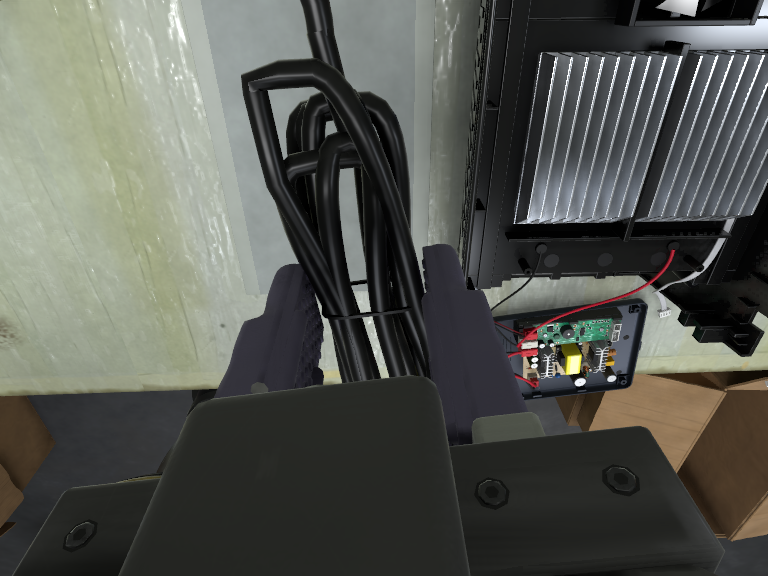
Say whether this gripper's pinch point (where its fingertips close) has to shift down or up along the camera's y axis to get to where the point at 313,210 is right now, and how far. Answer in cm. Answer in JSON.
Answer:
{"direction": "up", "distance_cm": 2.3}

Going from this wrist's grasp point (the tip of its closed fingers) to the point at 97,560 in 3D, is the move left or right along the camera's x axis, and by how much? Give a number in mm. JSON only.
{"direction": "left", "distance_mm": 36}

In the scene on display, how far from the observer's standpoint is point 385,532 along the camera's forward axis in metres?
0.040

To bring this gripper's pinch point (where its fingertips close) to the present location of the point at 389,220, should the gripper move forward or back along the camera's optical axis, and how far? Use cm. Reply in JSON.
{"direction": "back", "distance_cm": 2.9}

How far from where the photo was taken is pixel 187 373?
1.659ft

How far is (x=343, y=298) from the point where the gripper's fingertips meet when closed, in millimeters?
18

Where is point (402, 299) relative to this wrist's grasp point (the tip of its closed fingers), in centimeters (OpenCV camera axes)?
(1.1, 0.4, -0.4)

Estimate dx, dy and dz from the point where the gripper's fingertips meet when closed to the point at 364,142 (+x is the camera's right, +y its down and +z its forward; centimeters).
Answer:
(0.0, -3.7, -4.2)

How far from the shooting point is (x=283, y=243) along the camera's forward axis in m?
0.420

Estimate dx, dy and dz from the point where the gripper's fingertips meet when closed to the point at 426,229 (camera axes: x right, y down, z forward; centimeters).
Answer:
(4.3, -5.3, 25.8)

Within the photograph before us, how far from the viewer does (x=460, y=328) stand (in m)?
0.110

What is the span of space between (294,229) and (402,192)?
3.4cm

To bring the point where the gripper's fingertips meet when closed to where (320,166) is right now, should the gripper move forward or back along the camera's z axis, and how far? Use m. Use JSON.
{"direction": "back", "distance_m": 0.036}

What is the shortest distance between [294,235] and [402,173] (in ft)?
0.121

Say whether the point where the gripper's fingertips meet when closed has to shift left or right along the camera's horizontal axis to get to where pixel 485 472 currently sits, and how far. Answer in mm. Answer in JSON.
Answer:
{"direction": "right", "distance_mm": 20}

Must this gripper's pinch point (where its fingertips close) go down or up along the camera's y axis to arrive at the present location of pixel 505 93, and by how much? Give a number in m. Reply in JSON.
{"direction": "up", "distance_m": 0.116}

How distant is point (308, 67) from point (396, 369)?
0.321ft

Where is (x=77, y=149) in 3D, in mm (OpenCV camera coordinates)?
(-248, -112, 372)

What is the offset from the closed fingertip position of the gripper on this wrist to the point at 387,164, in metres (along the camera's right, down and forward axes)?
(0.006, -0.033, -0.036)

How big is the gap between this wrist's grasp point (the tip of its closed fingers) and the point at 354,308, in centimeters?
1.3
